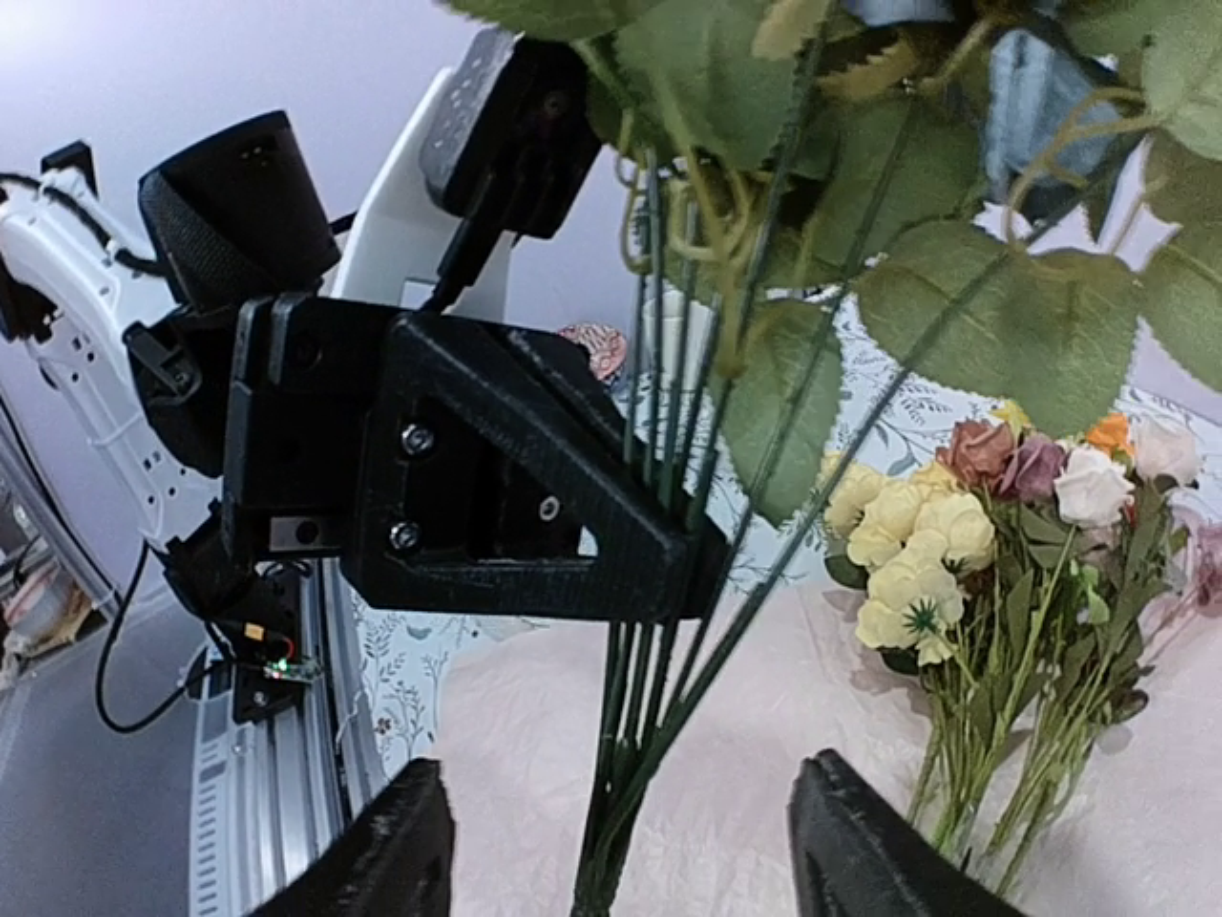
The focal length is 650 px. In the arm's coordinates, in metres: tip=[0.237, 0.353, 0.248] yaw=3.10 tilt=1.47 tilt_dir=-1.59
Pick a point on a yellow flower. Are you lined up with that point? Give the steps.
Yellow flower: pixel (957, 516)
Where the gripper would land if lowered vertically: below the picture
Offset right in the picture ≈ 0.149 m
Offset up in the picture ≈ 0.194 m
Picture right, in the arm's axes = (cos(yaw), sin(yaw)) = (cos(3.10), sin(3.10)) = (-0.999, 0.042)
Picture up, in the arm's axes = (-sin(yaw), cos(yaw)) = (-0.042, -0.999)
Move = offset right · picture right + offset up · picture up = 0.149 · (-0.999, 0.042) + 0.194 · (-0.042, -0.999) = (-0.157, -0.188) m
Goal = tip + move = (0.237, 0.353) + (-0.157, -0.188) = (0.080, 0.165) m
Length of the move = √((-0.157)² + (-0.188)²) = 0.245 m
Lined up (within 0.02 m)? 0.245 ≥ 0.02, so no
